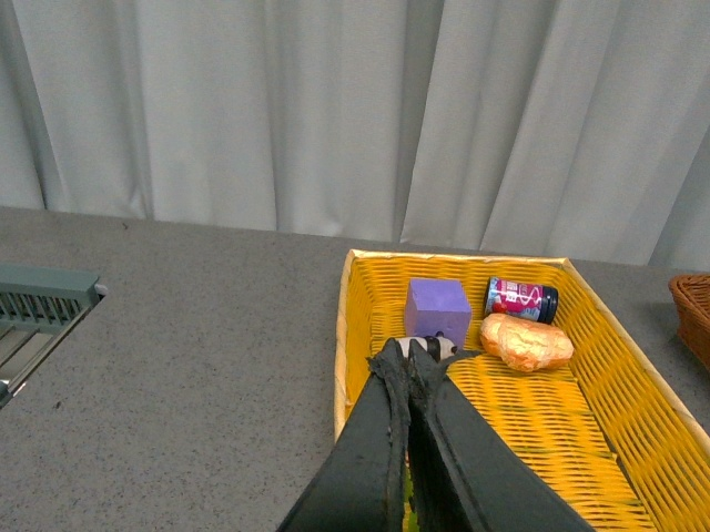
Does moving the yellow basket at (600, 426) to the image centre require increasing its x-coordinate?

no

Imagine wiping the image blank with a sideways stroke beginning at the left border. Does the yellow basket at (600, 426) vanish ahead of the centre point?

no

